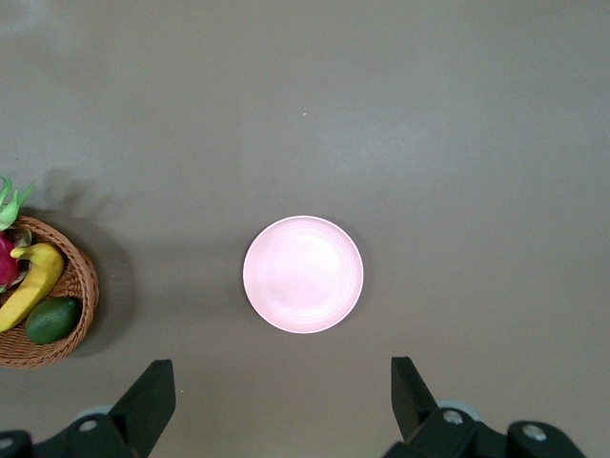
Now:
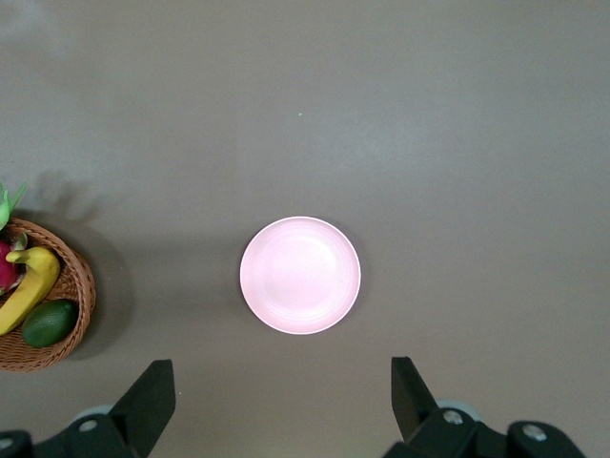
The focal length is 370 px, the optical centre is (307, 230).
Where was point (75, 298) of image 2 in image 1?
[79, 295]
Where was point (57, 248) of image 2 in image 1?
[61, 245]
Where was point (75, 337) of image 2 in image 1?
[78, 334]
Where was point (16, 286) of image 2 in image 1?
[19, 283]
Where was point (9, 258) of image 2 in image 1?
[13, 253]
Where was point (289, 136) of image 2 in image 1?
[293, 136]
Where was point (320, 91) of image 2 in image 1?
[325, 91]
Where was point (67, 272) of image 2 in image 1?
[70, 269]
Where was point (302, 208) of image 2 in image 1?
[306, 208]
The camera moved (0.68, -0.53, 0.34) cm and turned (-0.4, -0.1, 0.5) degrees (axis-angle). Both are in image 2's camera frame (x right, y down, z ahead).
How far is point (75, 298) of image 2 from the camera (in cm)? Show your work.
In image 1: (79, 295)
Lens distortion: small
Without the rotation = (79, 295) rotated by (0.4, 0.1, -0.5) degrees = (81, 294)
Disparity in x = 81 - 75 = 6 px, too small to triangulate
Depth: about 61.0 cm
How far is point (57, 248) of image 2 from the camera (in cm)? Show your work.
In image 1: (61, 245)
Lens distortion: small
Without the rotation = (61, 245) rotated by (0.4, 0.1, -0.5) degrees = (62, 245)
Disparity in x = 62 - 57 = 5 px, too small to triangulate
Depth: about 55.5 cm
